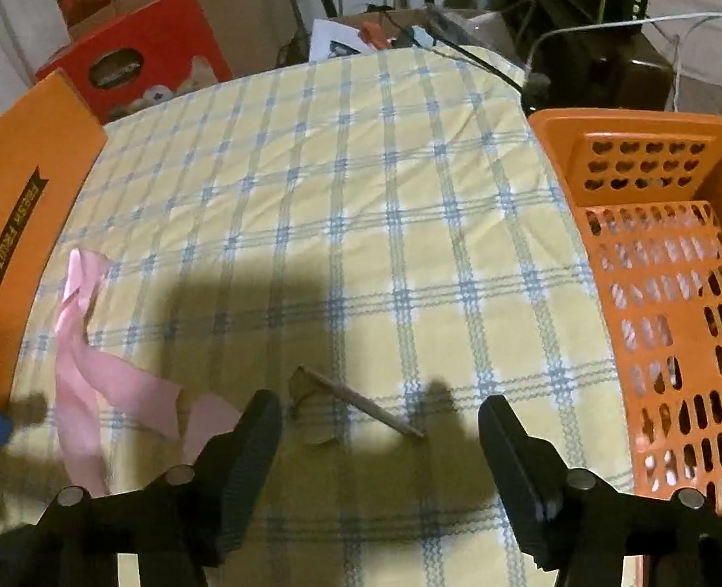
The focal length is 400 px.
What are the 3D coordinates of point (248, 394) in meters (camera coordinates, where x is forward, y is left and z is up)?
(0.164, 0.049, -0.043)

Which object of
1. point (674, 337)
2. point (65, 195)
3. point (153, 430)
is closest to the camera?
point (153, 430)

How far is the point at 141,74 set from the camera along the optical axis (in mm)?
528

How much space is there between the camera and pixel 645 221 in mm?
275

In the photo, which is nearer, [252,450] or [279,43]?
[252,450]

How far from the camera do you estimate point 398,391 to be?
0.154m

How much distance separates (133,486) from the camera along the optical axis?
0.489 ft

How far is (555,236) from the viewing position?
17.3 centimetres

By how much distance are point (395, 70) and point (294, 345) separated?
0.219 m

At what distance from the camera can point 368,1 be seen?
0.847 meters

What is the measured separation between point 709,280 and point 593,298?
0.209m

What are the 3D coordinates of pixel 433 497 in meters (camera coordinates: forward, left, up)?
(0.130, -0.025, -0.074)

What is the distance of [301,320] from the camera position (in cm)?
17.8

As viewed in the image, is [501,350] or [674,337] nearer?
[501,350]

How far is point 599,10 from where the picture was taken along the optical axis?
0.946ft

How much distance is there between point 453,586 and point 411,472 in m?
0.047

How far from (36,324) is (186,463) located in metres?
0.176

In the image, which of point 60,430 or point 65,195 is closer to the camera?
point 60,430

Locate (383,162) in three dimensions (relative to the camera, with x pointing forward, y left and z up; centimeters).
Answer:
(21.8, -1.2, 7.4)

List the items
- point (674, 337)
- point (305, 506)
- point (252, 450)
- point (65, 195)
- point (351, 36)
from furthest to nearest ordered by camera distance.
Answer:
1. point (351, 36)
2. point (65, 195)
3. point (674, 337)
4. point (305, 506)
5. point (252, 450)

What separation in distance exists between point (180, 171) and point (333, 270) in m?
0.155

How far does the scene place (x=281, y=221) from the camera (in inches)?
8.26

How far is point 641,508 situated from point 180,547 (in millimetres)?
91
